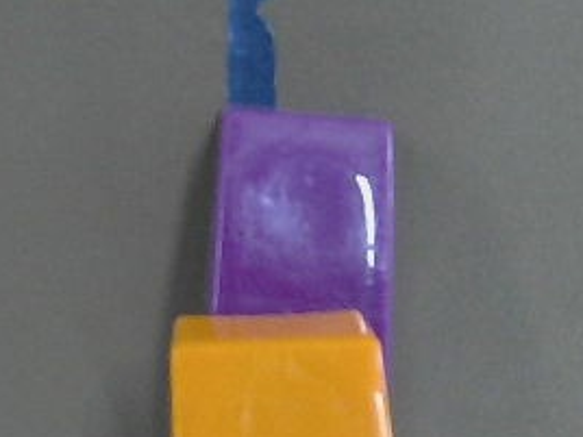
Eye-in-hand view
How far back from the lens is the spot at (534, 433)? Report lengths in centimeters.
It's about 21.8 cm away.
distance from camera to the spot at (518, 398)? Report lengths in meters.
Approximately 0.217 m.
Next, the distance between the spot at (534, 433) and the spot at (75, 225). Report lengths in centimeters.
Approximately 10.2 cm.
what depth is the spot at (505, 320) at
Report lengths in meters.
0.214 m, roughly.
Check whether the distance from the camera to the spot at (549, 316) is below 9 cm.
no
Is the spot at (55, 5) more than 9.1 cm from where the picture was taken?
yes
